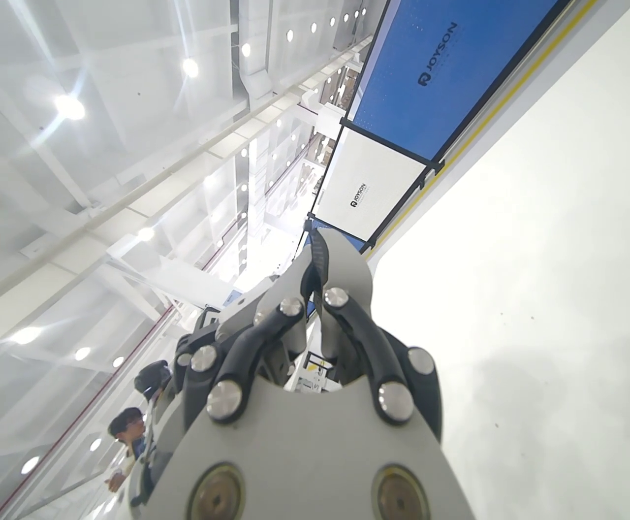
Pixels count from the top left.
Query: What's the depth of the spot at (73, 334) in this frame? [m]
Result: Approx. 6.37 m
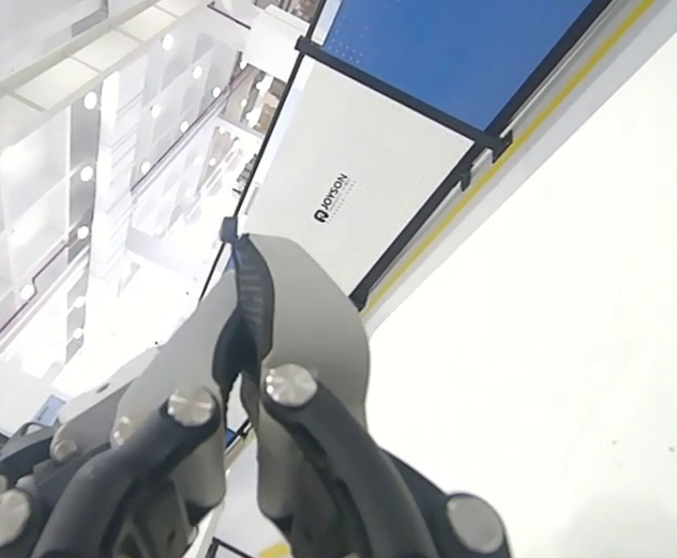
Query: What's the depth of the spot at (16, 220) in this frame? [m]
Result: Approx. 8.05 m
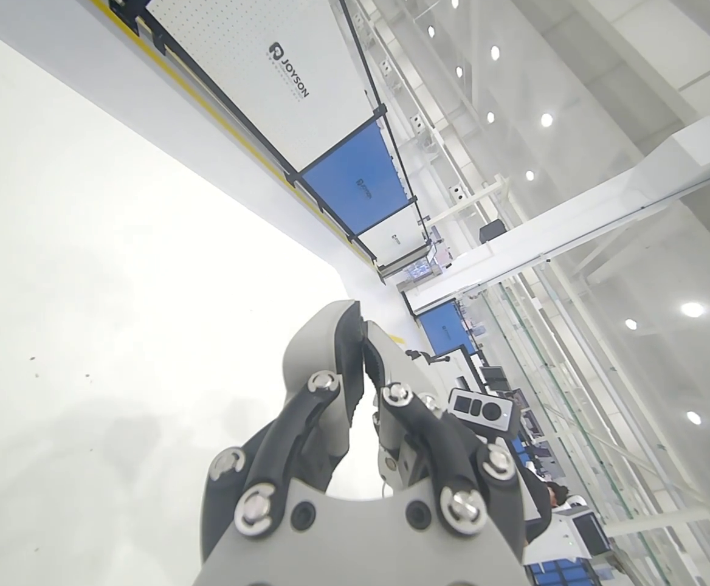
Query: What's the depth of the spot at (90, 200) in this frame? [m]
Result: Approx. 0.26 m
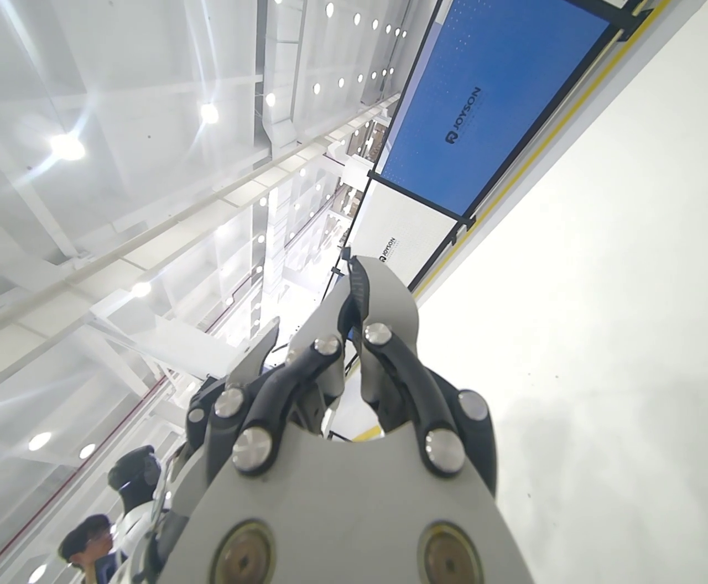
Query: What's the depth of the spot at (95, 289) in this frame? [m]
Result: Approx. 5.46 m
